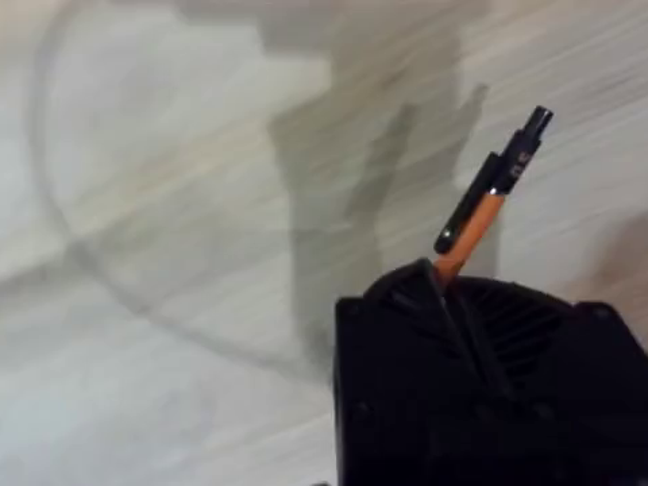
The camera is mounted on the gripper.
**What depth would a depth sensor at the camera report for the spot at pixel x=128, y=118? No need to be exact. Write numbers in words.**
Two hundred thirty-four millimetres.

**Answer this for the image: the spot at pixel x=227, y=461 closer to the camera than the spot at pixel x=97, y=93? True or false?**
False.

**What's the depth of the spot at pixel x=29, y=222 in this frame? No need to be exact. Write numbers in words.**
Two hundred forty-seven millimetres.

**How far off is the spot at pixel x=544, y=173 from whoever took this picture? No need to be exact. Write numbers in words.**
Two hundred fifty-two millimetres.

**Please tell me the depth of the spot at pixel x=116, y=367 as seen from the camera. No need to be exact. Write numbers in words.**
Two hundred seventy-one millimetres.

